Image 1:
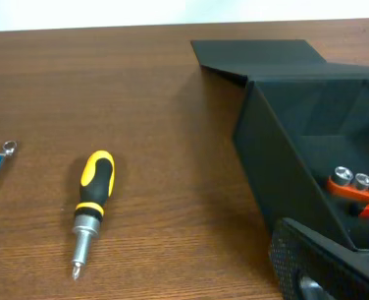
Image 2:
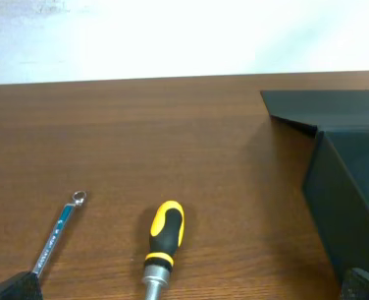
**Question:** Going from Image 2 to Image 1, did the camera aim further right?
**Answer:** Yes

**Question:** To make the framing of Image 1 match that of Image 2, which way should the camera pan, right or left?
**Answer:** Left

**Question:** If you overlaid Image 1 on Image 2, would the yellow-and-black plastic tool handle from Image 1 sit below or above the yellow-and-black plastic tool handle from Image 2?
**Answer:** Above

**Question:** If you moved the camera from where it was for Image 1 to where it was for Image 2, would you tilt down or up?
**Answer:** Up

